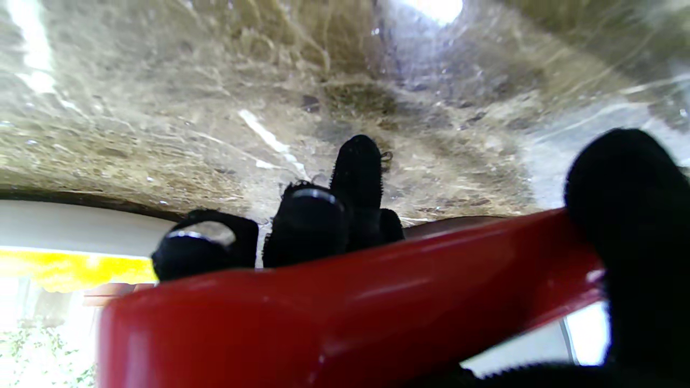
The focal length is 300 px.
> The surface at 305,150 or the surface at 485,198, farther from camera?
The surface at 485,198.
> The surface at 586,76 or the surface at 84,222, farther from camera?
The surface at 84,222.
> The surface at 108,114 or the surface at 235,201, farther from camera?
The surface at 235,201.
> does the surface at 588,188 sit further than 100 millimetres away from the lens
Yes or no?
No.
